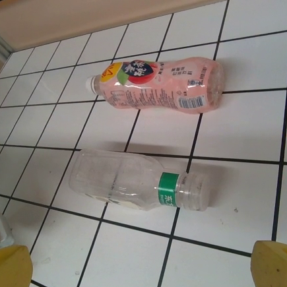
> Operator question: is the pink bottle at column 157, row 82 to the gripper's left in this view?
No.
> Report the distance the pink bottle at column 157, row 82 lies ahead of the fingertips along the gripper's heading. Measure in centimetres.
That'd be 27.8 centimetres.
